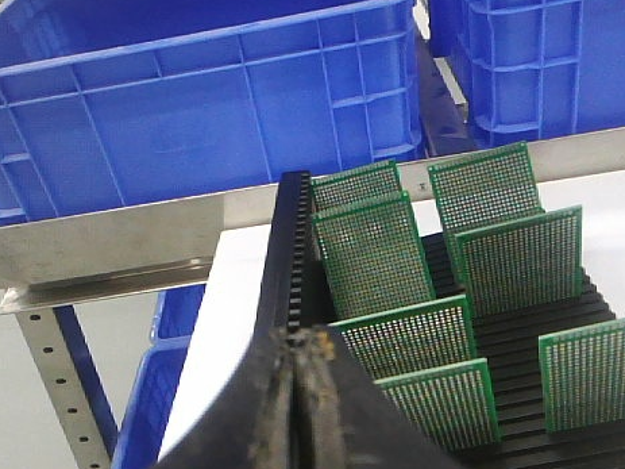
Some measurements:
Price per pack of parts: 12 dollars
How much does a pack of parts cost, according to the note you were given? A pack of parts costs 12 dollars.
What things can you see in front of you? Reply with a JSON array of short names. ["green perforated boards", "black slotted rack", "blue plastic bins", "metal shelf frame", "white surface", "gripper"]
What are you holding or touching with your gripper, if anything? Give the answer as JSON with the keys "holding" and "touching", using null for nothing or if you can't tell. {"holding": null, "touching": null}
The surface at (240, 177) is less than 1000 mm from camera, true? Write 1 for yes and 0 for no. 1
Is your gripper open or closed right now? It looks closed, with its dark fingers together at the bottom of the view.
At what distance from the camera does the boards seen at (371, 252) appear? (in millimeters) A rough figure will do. about 395 mm
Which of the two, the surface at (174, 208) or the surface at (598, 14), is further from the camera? the surface at (174, 208)
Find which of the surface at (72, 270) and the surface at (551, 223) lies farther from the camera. the surface at (72, 270)
